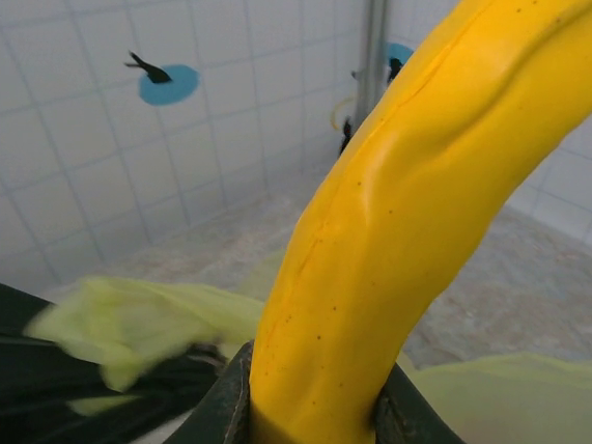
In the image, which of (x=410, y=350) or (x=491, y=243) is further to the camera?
(x=491, y=243)

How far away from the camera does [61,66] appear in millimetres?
450

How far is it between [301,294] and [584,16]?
0.195 feet

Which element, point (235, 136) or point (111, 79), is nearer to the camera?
point (111, 79)

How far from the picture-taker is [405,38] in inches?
26.51

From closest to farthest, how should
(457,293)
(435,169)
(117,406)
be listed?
(435,169), (117,406), (457,293)

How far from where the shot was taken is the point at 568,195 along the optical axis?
0.564m

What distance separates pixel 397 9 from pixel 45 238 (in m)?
0.635

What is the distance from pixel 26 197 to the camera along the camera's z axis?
19.43 inches

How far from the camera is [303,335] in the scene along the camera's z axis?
70mm

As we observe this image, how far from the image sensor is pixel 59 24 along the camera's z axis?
1.410 ft

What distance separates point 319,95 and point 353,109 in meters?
0.099

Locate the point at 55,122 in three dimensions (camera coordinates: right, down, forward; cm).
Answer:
(-28.1, -11.6, 47.4)

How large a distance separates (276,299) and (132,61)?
507 millimetres

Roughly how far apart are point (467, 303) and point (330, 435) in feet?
1.472

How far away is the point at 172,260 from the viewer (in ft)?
1.799

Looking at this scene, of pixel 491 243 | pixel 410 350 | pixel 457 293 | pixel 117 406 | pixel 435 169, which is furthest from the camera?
pixel 491 243

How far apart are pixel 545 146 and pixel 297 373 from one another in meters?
0.054

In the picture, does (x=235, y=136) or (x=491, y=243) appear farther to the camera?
(x=235, y=136)

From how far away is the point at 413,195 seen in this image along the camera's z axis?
6.1 centimetres

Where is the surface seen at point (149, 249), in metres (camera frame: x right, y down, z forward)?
(-0.203, 0.038, 0.568)

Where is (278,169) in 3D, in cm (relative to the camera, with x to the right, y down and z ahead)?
(-3.2, -9.5, 73.8)

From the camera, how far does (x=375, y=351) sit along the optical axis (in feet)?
0.227
